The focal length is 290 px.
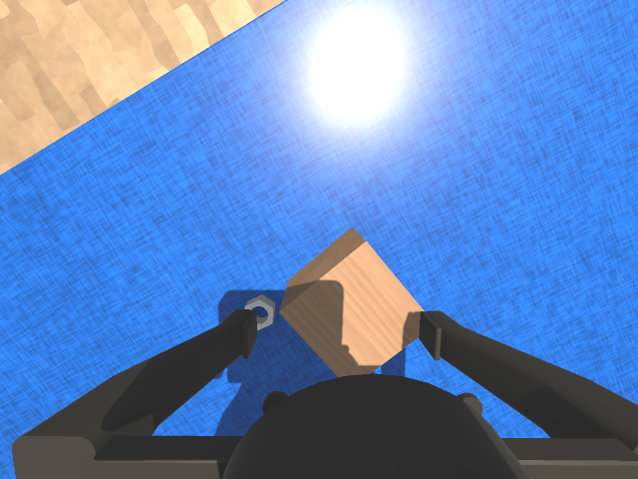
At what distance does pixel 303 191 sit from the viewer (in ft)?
0.635

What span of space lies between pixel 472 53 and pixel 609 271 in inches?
7.03

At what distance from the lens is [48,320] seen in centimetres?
20.7

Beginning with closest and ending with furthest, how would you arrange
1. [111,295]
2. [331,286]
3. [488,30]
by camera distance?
[331,286]
[488,30]
[111,295]

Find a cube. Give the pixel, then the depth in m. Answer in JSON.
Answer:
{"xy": [351, 307], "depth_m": 0.147}

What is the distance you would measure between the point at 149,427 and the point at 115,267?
0.522 ft

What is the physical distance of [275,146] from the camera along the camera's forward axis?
0.189 metres

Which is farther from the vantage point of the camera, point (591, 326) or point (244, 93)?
point (591, 326)

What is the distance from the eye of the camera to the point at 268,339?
21.1cm

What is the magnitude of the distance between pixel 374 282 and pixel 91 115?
1193mm

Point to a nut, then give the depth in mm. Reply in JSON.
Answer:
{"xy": [265, 303], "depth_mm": 195}

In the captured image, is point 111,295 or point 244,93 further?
point 111,295

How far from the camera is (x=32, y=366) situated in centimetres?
21.2

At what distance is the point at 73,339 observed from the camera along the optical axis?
0.687 feet

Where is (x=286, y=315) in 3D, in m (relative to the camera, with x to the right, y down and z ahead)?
(-0.016, 0.039, 0.147)

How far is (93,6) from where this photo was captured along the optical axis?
0.896 metres

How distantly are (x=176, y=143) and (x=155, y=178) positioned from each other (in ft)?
0.090

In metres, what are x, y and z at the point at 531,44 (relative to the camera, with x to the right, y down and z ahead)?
(0.132, -0.121, 0.180)

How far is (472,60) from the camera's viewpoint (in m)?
0.181
